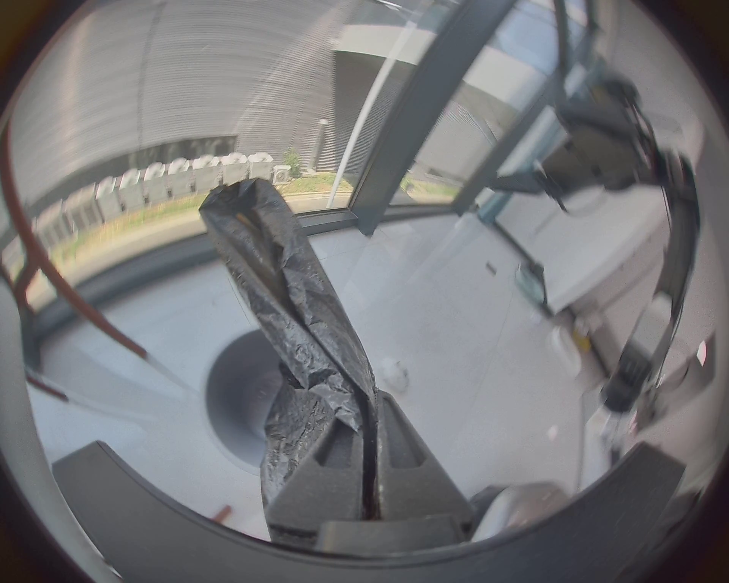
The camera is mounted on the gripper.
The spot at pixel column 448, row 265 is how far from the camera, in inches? 45.7 inches
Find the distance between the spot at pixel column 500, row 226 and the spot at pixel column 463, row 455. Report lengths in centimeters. 293.8 centimeters
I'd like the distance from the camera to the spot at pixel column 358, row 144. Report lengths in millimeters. 689 millimeters
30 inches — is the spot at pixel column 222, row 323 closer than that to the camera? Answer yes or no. yes
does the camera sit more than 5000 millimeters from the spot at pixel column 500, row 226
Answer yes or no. no
